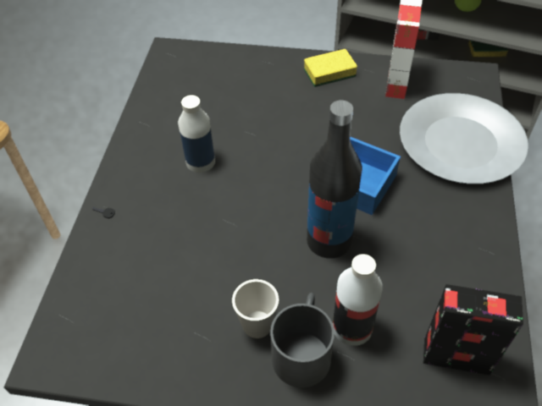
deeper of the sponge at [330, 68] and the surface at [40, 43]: surface at [40, 43]
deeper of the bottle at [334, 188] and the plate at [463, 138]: plate
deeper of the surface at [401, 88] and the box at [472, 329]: surface at [401, 88]
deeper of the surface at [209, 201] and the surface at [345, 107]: surface at [209, 201]
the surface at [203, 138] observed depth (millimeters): 1069
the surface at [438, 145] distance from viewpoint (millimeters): 1157
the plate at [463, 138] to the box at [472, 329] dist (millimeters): 486
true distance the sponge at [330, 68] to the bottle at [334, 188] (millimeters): 473
